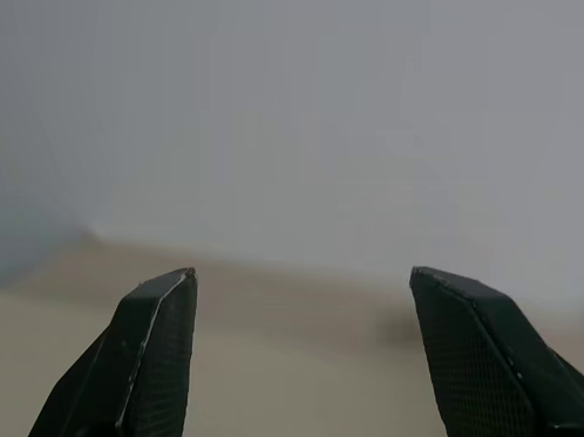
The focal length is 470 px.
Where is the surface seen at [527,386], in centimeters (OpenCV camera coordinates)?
(3.1, 2.2, 6.1)

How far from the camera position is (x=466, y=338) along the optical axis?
76mm

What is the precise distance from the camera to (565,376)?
0.206 ft

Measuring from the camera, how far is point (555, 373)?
6.3 cm

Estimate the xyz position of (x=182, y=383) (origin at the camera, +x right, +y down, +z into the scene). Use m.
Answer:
(-0.020, 0.031, 0.083)

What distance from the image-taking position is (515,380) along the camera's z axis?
2.47 inches

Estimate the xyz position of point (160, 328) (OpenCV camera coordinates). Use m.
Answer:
(-0.021, 0.018, 0.072)

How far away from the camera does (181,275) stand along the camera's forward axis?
0.293 ft

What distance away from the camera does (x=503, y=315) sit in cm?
7.3

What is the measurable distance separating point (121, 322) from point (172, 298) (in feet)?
0.039

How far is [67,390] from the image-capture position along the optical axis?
6.0 cm

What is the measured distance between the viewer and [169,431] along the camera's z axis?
0.236 ft

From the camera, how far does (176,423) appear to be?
7.7cm
